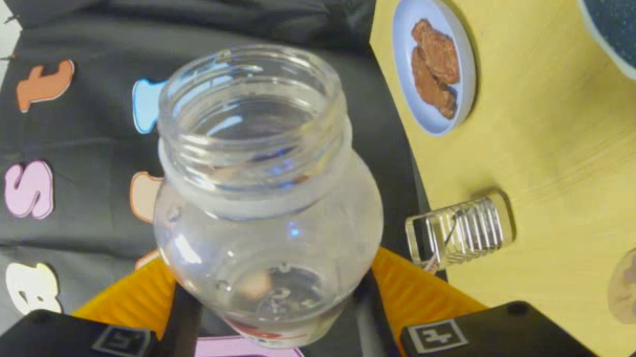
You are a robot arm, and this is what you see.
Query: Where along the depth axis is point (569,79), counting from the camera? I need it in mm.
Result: 208mm
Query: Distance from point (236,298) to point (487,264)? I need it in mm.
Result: 399mm
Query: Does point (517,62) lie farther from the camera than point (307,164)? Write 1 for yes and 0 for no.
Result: 1
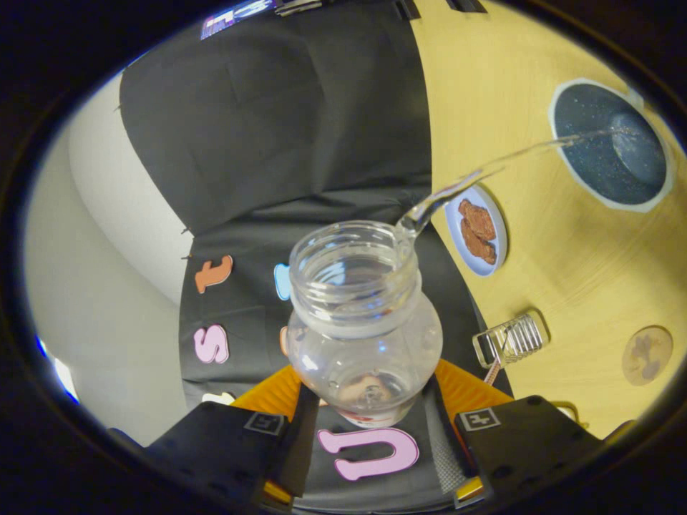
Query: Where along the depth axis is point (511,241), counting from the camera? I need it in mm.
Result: 309mm
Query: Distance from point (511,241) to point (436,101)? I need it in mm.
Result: 366mm
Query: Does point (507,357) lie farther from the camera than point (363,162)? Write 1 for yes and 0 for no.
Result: 0
